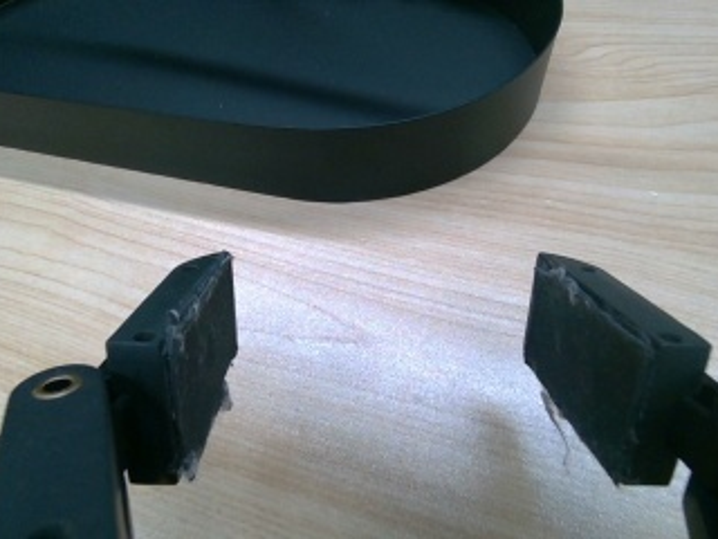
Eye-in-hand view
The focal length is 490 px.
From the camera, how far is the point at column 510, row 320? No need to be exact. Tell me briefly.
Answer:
Roughly 13 cm.
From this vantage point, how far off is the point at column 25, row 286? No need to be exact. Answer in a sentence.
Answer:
I'd say 15 cm.
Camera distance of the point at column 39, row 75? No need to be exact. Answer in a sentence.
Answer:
I'd say 22 cm.
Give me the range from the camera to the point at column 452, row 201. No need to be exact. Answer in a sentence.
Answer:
The camera is 16 cm from the point at column 452, row 201.
